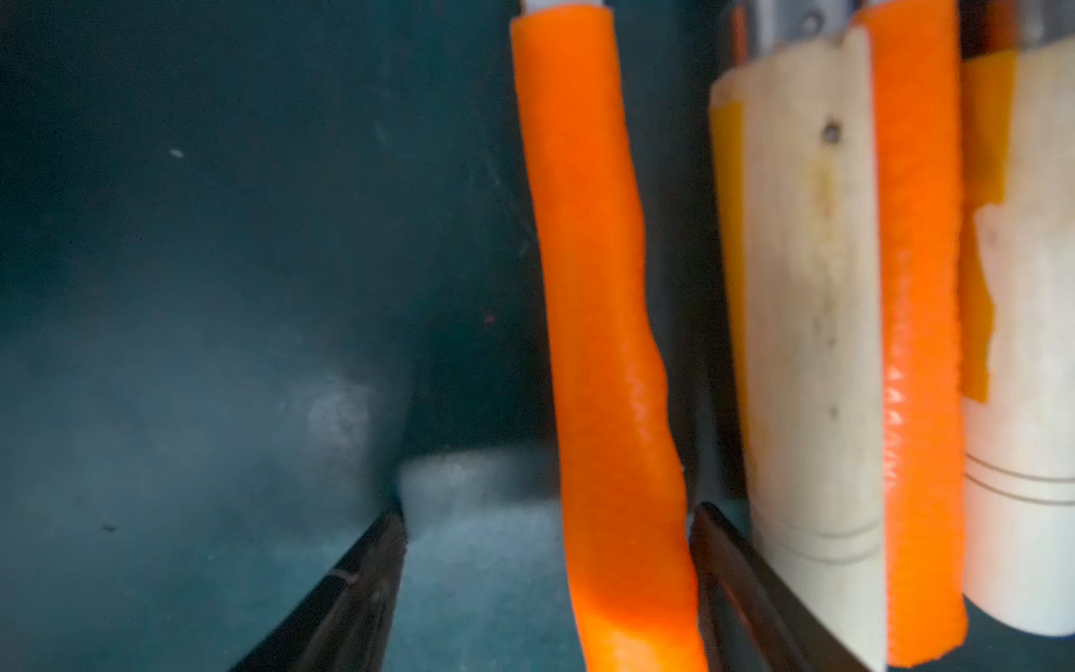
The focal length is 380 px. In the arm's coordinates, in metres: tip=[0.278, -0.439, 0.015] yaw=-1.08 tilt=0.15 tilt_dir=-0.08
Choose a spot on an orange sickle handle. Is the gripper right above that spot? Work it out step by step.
Orange sickle handle: at (632, 579)
Going straight down, the gripper lands at: (532, 517)
Offset right in the image: about 0.017 m
Offset up in the image: about 0.011 m, after correcting for the viewing angle (in raw pixels, the point is below the landing spot)
Image right, in the arm's axes = (cos(yaw), sin(yaw)) = (cos(-1.08), sin(-1.08)) = (0.471, -0.882)
Image up, in the arm's axes = (-sin(yaw), cos(yaw)) = (0.882, 0.471)
Move = offset right * image right + offset up * image up = 0.017 * (0.471, -0.882) + 0.011 * (0.882, 0.471) = (0.018, -0.010) m
Goal = tip + move = (0.278, -0.439) + (0.018, -0.010) = (0.296, -0.449) m
Length of the move = sqrt(0.018^2 + (-0.010)^2) = 0.021 m
Lined up (within 0.02 m)? 0.021 >= 0.02, so no
